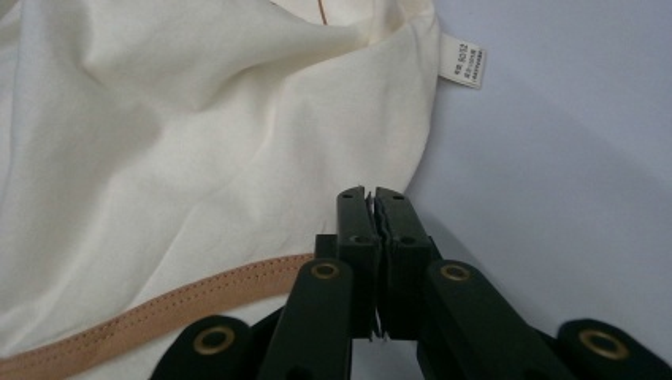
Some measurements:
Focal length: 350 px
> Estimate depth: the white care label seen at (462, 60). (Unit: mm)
135 millimetres, roughly.
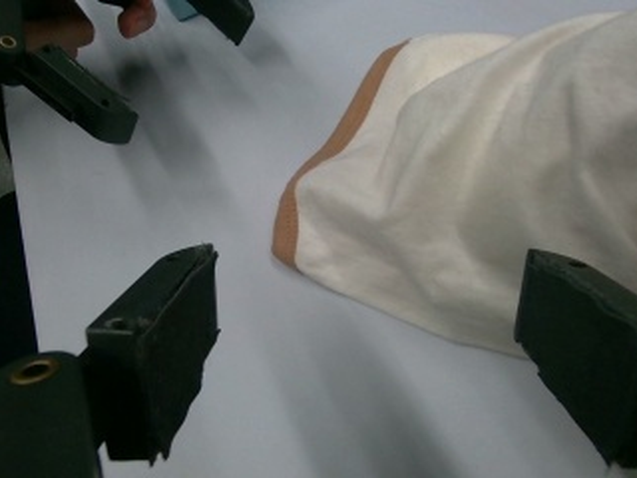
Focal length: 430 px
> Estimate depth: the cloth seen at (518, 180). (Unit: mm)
123 millimetres, roughly.
